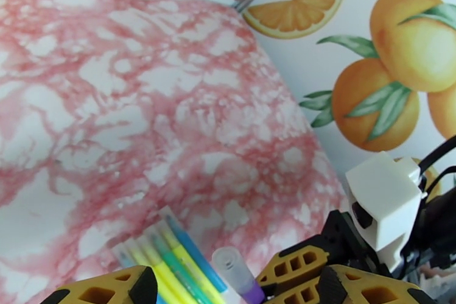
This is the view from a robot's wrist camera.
If the gripper needs to retreat from the yellow pen at (178, 250), does it go right or left from the camera's viewpoint?
[A] right
[B] left
A

With one ping from a sonar on the camera, would it pick up the echo off the purple pen at (227, 259) after the one off the yellow pen at (178, 250)?
[A] yes
[B] no
B

A gripper heading camera-right to come level with the yellow pen at (178, 250) halts here. Which error is this, overshot or stopped short?
[A] overshot
[B] stopped short
A

Would an on-camera flash light the yellow pen at (178, 250) more strongly than the purple pen at (227, 259)?
[A] yes
[B] no
B

